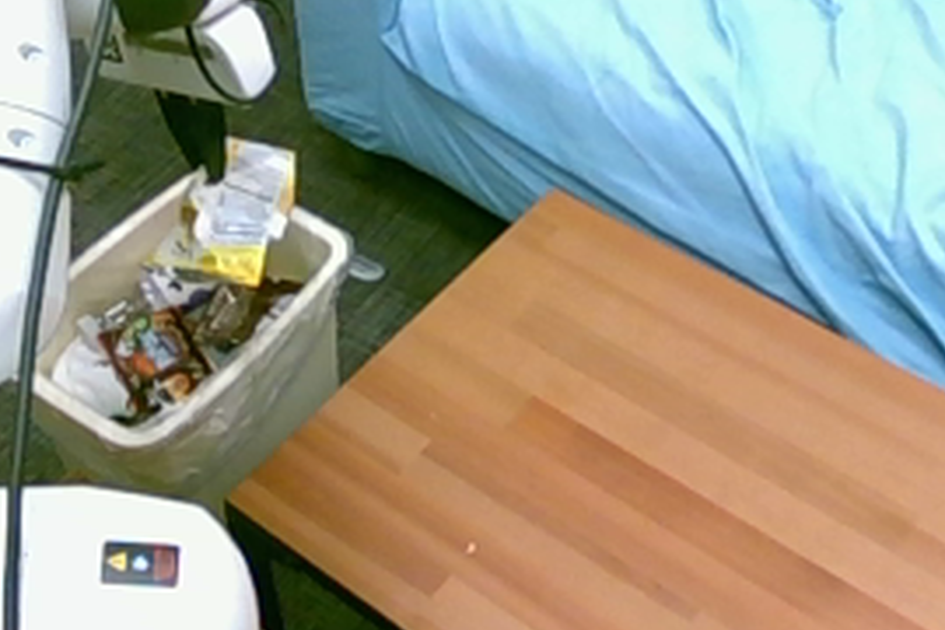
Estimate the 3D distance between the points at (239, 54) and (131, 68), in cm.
14.4
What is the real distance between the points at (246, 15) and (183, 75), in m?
0.09
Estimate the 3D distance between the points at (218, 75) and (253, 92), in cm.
3.3
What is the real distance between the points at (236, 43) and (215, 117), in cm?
11.9
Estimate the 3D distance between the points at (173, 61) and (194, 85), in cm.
2.7
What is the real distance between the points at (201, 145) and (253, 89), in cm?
11.5
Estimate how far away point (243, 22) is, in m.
1.10
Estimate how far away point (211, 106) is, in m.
1.19
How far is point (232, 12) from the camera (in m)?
1.10
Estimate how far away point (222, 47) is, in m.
1.09
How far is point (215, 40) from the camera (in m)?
1.09
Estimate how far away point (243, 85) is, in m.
1.11
